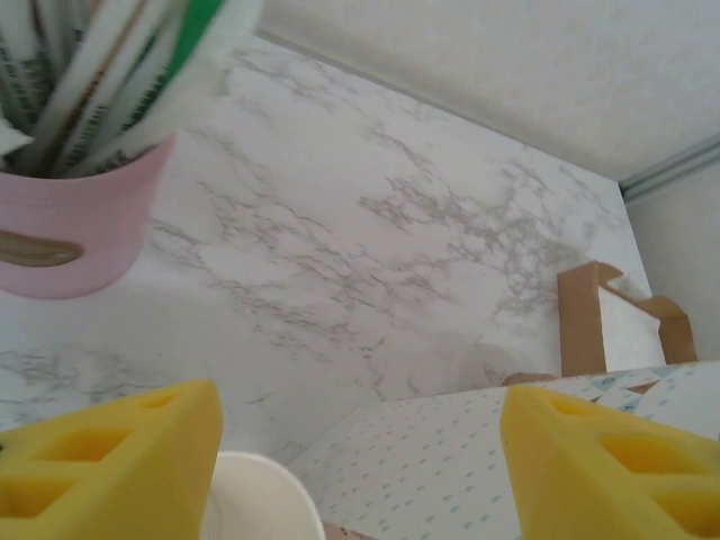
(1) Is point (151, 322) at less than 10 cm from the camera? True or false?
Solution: false
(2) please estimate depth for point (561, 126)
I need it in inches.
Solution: 25.8 in
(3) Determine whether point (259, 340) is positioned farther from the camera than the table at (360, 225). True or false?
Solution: false
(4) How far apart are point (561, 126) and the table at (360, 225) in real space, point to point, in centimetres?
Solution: 41.1 cm
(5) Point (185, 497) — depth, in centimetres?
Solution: 7.9 cm
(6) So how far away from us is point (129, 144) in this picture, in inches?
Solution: 7.3 in
